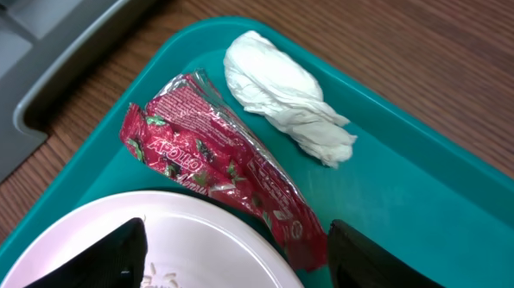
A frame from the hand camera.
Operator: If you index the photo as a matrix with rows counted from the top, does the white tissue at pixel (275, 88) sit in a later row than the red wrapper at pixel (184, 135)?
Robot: No
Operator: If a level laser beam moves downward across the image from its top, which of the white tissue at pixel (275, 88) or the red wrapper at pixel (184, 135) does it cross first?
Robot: The white tissue
